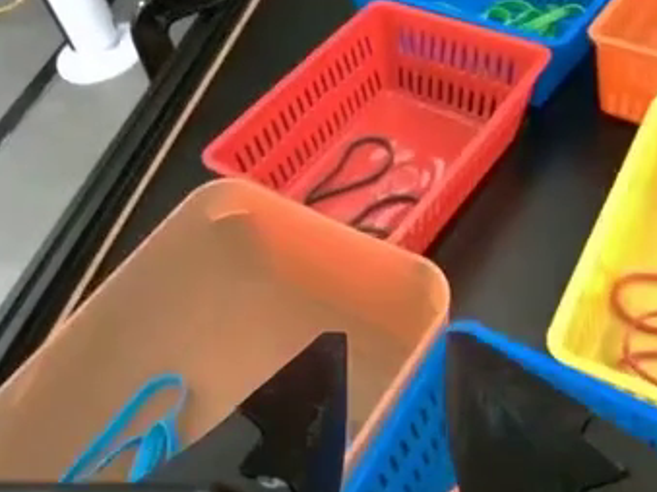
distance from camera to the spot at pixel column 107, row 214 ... 0.371 meters
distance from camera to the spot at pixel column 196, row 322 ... 0.313 meters
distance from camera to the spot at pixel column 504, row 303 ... 0.298 meters
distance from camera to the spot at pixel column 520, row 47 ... 0.323 meters
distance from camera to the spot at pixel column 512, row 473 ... 0.073 meters
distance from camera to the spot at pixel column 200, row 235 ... 0.297 meters
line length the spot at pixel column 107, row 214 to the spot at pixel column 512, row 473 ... 0.337 meters
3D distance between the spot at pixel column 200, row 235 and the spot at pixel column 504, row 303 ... 0.148 meters
